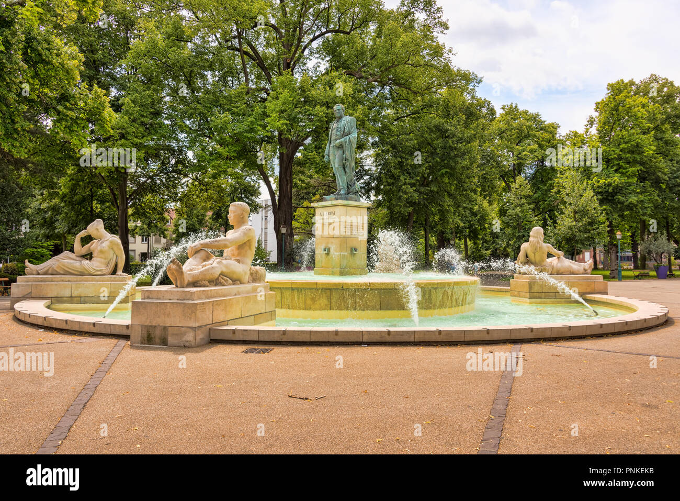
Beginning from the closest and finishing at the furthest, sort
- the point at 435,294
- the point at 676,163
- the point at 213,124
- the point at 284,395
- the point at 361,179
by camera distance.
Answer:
the point at 284,395 → the point at 435,294 → the point at 213,124 → the point at 361,179 → the point at 676,163

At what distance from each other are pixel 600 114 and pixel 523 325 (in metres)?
38.0

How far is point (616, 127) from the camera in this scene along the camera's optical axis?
36531mm

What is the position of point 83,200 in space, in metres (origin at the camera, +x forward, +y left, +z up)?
(28.14, 16.55, 3.21)

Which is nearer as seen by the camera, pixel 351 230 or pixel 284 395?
pixel 284 395

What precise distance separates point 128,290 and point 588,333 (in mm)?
11246

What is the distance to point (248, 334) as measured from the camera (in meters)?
6.77

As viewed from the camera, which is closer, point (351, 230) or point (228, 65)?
point (351, 230)

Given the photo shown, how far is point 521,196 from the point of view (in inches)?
1384

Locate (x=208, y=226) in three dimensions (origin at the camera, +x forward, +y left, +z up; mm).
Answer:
(45625, 13734, 2467)

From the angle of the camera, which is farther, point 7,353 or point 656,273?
point 656,273

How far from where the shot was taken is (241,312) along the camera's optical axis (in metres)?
7.65

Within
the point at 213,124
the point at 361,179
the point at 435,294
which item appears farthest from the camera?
the point at 361,179

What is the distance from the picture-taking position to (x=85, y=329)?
7.61 metres

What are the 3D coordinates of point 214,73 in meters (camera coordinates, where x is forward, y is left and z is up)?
(24.33, 7.00, 9.91)

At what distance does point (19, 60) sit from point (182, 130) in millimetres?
9866

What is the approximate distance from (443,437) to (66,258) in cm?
1246

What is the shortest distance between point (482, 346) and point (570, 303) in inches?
315

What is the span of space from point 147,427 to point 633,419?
403 centimetres

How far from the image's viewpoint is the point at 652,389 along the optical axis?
14.9 feet

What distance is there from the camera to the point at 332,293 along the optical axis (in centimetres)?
938

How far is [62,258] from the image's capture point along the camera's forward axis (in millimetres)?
12258
